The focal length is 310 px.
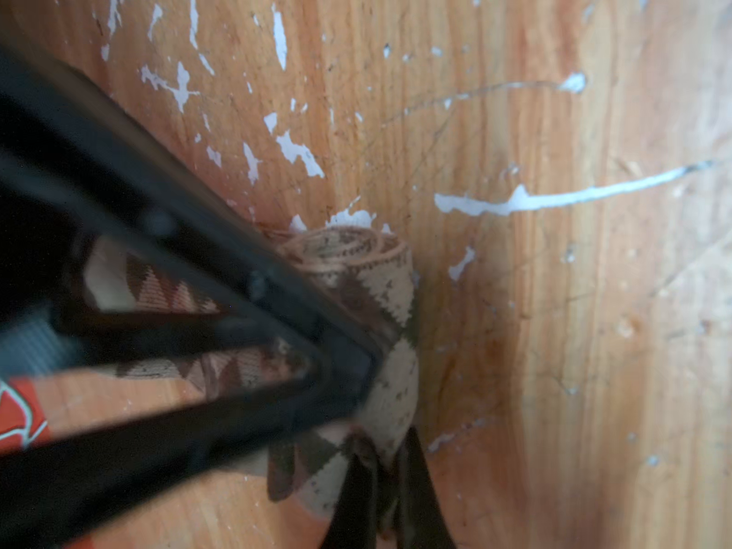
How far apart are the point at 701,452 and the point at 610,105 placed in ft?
0.24

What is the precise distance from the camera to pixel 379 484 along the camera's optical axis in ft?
0.26

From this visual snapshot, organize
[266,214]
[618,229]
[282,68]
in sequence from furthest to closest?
[266,214], [282,68], [618,229]

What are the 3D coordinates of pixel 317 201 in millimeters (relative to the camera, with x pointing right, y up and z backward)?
(-16, 24, -105)

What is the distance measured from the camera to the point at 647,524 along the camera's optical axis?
75mm

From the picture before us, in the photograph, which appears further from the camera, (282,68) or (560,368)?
(282,68)

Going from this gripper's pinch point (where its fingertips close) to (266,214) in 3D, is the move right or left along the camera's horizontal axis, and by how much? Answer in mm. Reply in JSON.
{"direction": "left", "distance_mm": 43}

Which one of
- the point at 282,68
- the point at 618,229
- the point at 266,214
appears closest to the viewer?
the point at 618,229

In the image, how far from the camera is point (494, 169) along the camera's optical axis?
0.07m

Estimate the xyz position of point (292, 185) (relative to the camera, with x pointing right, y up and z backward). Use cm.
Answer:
(-2.6, 3.0, -10.9)

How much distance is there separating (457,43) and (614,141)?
0.132 feet

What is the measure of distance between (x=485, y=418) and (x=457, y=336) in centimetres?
2.5

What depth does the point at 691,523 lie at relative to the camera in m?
0.07

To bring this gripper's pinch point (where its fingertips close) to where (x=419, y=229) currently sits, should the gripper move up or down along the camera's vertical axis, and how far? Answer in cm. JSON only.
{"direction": "up", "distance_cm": 6.0}

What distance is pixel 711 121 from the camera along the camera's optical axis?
0.05 m

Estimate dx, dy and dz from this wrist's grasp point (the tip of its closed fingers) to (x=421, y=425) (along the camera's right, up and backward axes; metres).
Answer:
(0.015, 0.000, -0.011)

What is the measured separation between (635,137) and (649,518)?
86 millimetres

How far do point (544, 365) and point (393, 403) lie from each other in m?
0.04

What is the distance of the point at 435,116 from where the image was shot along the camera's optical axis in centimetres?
7.7

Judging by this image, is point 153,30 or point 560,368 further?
point 153,30

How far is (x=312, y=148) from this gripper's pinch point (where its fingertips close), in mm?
90

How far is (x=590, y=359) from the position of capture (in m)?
0.07

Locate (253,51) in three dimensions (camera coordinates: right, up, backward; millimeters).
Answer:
(-37, 70, -103)

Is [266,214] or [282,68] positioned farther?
[266,214]

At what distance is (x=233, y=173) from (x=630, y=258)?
0.427ft

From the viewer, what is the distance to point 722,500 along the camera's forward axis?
65 mm

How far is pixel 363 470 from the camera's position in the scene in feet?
0.25
